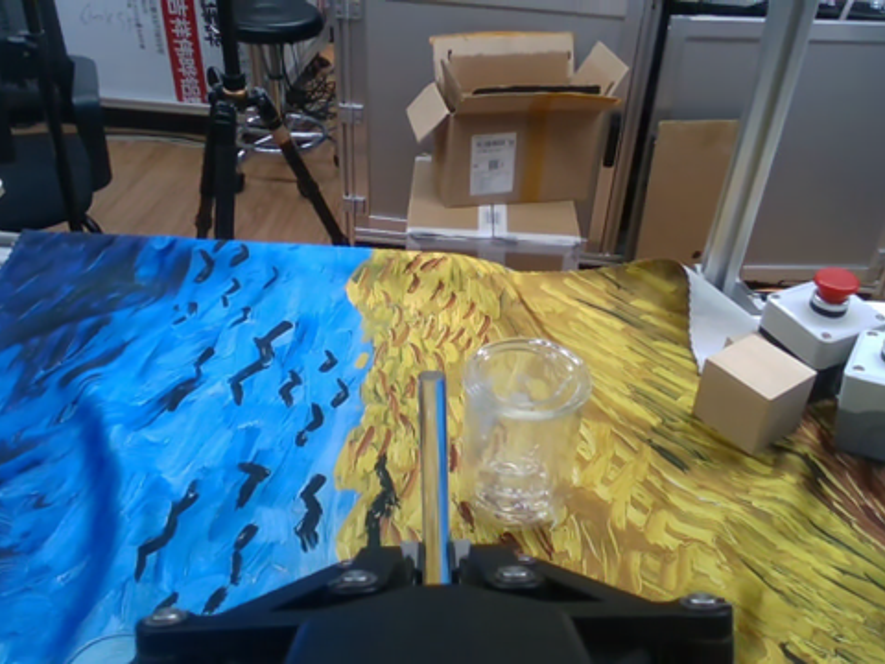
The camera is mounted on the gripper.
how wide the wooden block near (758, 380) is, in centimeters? 8.9 cm
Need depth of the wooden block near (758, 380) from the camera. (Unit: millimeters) 625 mm
